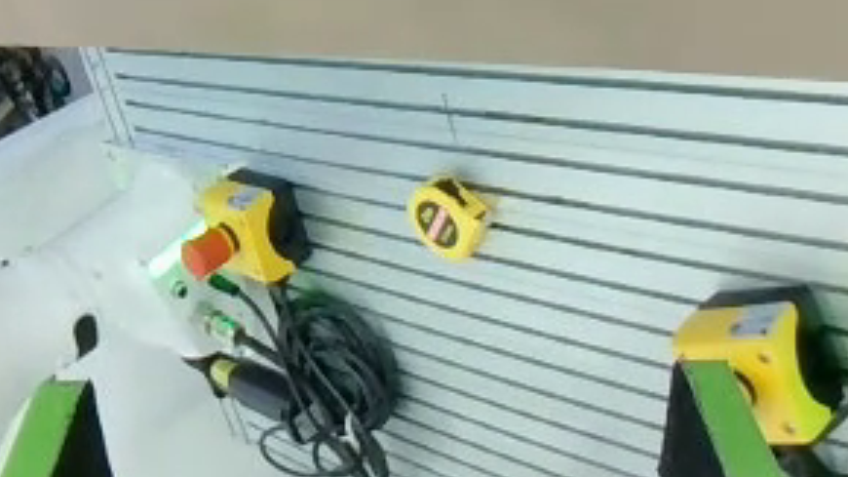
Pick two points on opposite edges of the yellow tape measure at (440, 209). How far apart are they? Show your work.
Real span: about 5.7 cm
Opposite edges: (419, 188), (475, 244)
Span in pixels = sqrt((475 - 419)^2 + (244 - 188)^2) = 79 px
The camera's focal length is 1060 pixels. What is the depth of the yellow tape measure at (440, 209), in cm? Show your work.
Distance from the camera = focal length * real span / span in pixels = 1060 * 5.7 / 79 = 76.5 cm
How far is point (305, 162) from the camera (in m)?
0.897
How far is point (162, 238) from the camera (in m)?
0.990
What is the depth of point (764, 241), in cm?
58.8
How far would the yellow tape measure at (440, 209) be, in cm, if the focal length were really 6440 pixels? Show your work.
Distance from the camera = focal length * real span / span in pixels = 6440 * 5.7 / 79 = 464.7 cm
